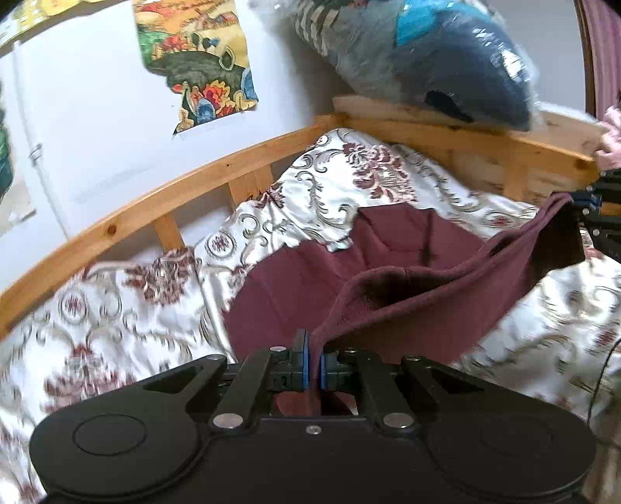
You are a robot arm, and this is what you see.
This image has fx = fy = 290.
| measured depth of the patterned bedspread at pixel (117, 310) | 43 centimetres |
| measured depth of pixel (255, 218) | 60 centimetres |
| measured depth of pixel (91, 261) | 45 centimetres |
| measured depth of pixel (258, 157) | 63 centimetres |
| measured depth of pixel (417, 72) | 45 centimetres |
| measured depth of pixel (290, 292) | 45 centimetres |
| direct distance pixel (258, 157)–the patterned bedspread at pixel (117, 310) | 45 centimetres |
